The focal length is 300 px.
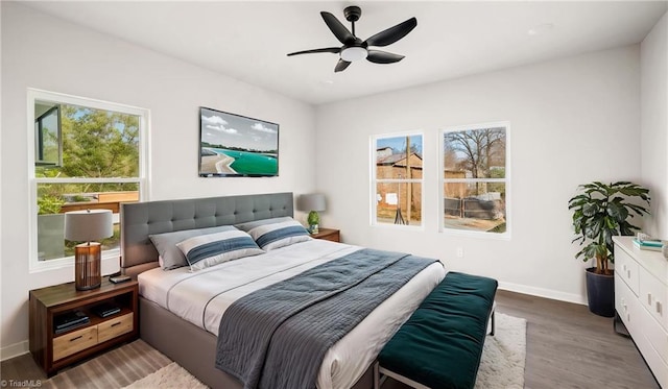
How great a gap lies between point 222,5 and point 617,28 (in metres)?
3.46

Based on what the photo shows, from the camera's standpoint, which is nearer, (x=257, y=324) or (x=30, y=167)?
(x=257, y=324)

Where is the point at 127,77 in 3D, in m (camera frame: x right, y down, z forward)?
(-2.03, -1.15, 2.94)

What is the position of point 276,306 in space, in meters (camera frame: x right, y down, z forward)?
(-0.37, 0.71, 1.90)

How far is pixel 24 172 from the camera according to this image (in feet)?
7.80

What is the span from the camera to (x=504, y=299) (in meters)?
3.47

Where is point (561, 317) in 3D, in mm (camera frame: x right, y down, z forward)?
(2285, 1240, 3008)

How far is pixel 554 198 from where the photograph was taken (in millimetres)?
3436

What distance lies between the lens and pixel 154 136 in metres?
3.16

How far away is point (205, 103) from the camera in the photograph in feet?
11.9

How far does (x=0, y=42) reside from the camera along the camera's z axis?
2.23m

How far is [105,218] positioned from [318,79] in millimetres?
2889

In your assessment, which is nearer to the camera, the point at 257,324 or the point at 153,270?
the point at 257,324

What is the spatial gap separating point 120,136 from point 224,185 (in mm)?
1237

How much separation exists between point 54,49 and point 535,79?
4799mm

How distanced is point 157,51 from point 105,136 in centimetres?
103

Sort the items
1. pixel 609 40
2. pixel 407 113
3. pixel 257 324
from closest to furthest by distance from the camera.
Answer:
pixel 257 324 → pixel 609 40 → pixel 407 113

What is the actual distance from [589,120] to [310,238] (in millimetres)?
3474

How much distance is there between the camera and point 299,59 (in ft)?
11.1

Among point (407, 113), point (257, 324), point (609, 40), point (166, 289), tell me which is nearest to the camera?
point (257, 324)

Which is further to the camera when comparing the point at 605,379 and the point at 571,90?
the point at 571,90

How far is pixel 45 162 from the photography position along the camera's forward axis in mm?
2543

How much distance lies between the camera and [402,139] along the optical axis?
15.1ft
